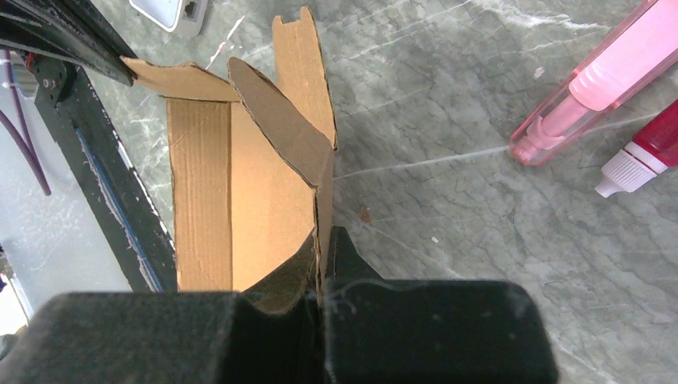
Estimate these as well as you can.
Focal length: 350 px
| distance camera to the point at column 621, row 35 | 0.144 metres |
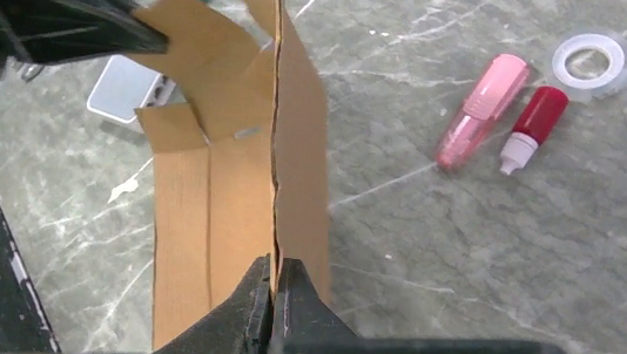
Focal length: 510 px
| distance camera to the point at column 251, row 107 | 0.351 metres |
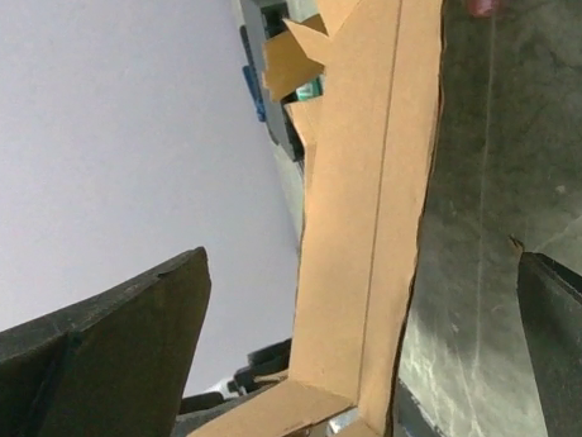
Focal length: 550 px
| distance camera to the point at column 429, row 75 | 0.154 metres |
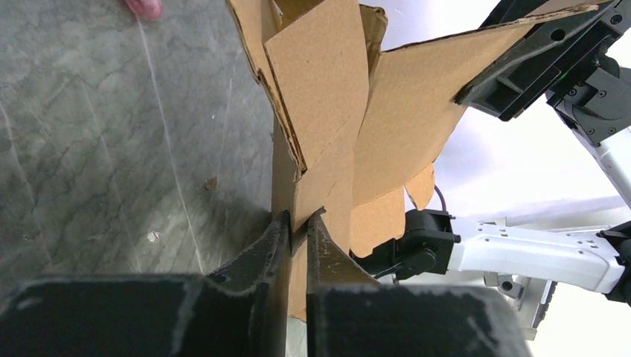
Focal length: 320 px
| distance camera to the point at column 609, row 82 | 0.278 metres |
